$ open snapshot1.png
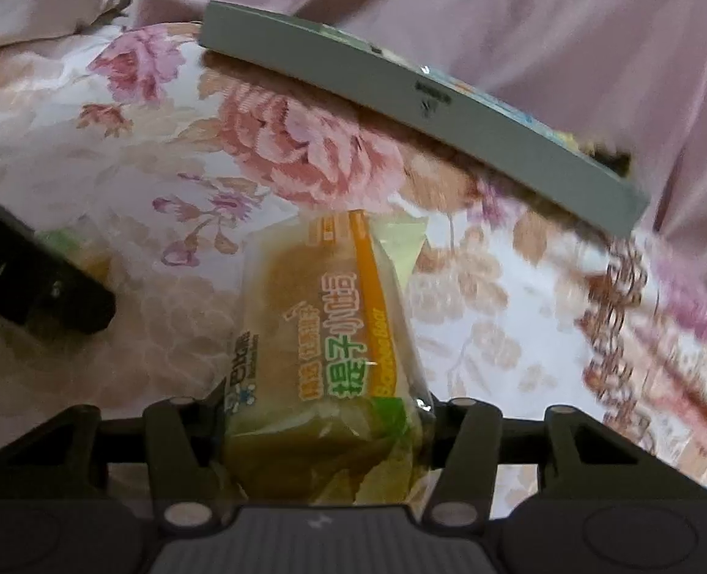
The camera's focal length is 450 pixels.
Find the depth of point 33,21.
around 26.3cm
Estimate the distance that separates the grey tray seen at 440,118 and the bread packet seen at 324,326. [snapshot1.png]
around 21.1cm
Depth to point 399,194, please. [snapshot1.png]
around 31.0cm
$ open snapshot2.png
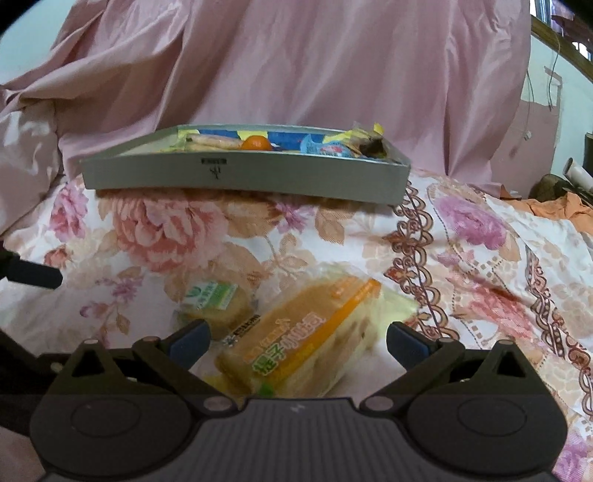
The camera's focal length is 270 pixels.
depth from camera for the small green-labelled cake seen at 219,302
around 18.5cm
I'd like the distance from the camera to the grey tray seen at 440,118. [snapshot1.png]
around 27.4cm
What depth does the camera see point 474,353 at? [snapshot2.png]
around 7.6cm
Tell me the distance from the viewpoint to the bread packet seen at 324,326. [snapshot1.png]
around 11.1cm
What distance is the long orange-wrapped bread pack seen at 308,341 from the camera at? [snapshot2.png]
around 13.5cm
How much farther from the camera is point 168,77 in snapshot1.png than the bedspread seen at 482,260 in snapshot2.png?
7.9cm
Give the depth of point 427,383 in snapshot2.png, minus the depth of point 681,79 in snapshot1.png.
-43.4cm
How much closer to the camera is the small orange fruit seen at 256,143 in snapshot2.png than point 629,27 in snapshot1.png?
16.6cm
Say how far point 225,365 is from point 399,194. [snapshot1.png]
around 18.7cm
